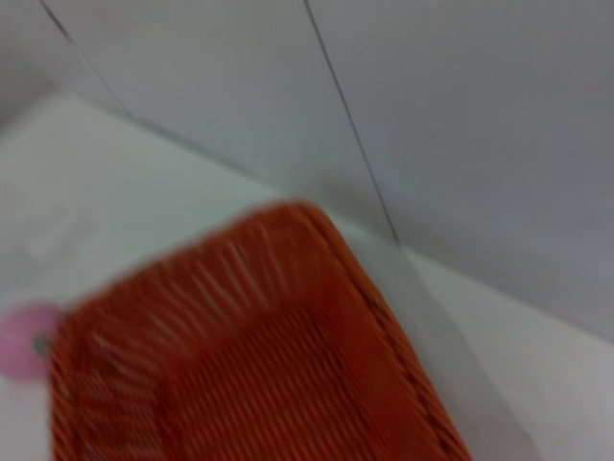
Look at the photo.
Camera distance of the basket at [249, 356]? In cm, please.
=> 42.9 cm
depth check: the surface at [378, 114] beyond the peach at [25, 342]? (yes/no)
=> no
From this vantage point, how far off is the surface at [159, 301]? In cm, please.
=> 39.7 cm
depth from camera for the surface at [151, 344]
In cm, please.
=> 41.6 cm
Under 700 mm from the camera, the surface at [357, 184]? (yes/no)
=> yes
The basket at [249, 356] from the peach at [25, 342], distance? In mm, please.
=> 185 mm
